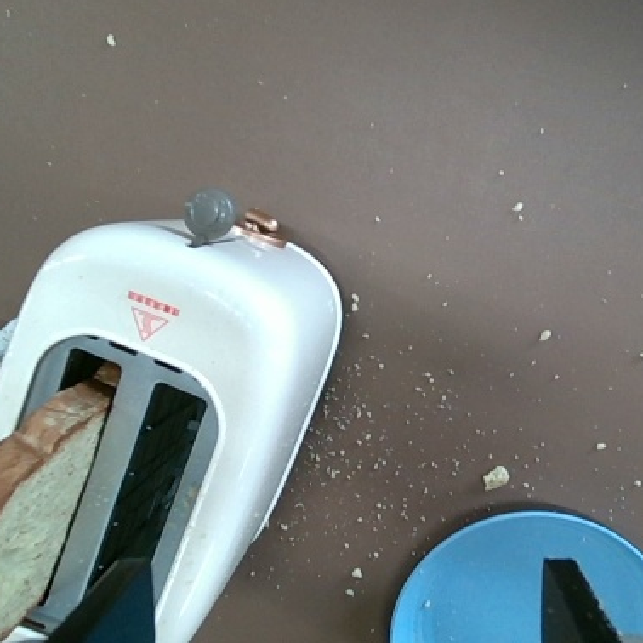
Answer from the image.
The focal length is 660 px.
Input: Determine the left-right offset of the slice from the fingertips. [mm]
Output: 137 millimeters to the left, roughly.
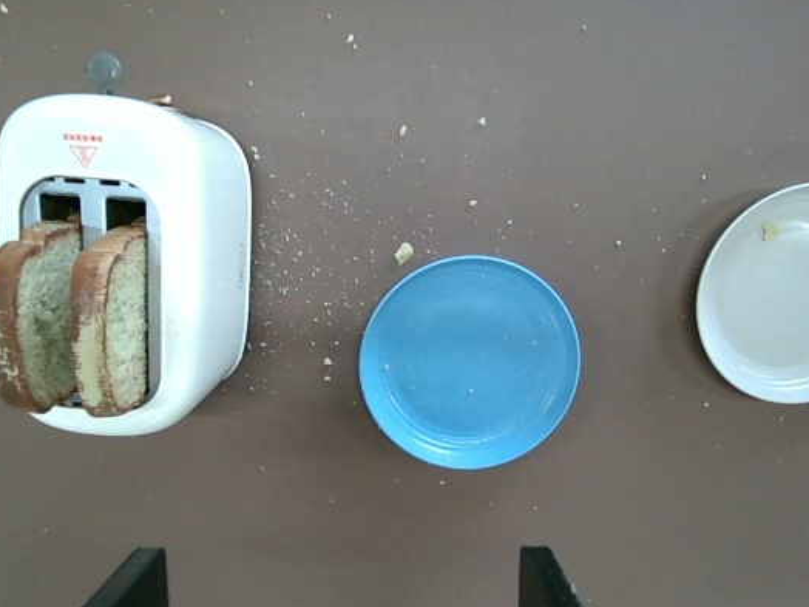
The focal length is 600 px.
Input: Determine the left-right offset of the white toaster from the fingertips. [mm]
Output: 109 millimeters to the left, roughly.
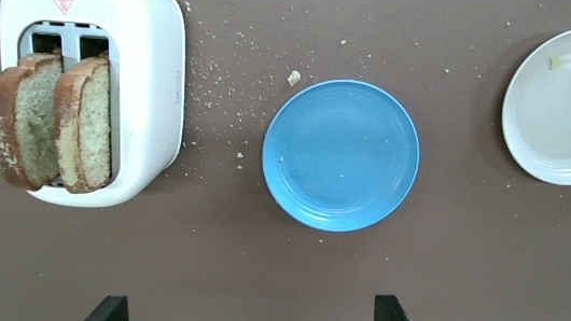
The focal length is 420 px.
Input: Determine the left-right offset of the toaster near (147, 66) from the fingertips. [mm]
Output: 110 millimeters to the left, roughly.
